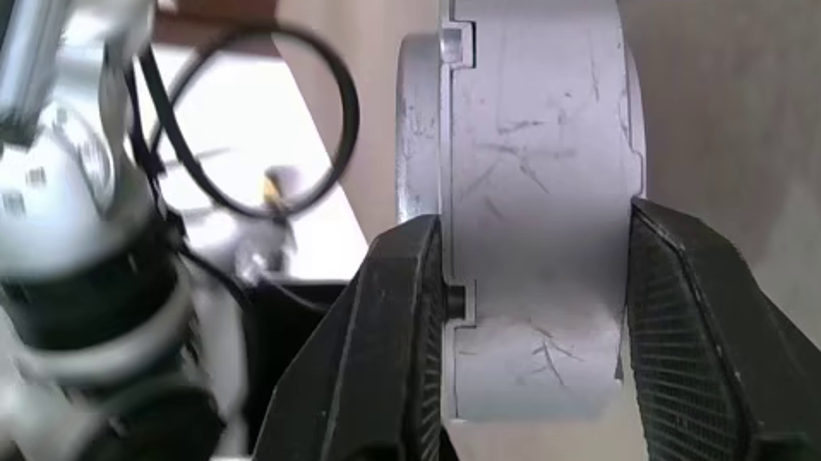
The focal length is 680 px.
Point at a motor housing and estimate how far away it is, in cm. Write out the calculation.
Pixel: (539, 167)
Endpoints: (398, 178), (645, 178)
Size in pixels = 645 - 398 = 247 px
Actual size ≈ 3.6 cm
Distance = focal length * actual size / size in pixels = 680 * 3.6 / 247 = 9.9 cm
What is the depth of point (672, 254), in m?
0.077
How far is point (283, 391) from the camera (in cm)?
6.5
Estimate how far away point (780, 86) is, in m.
0.115
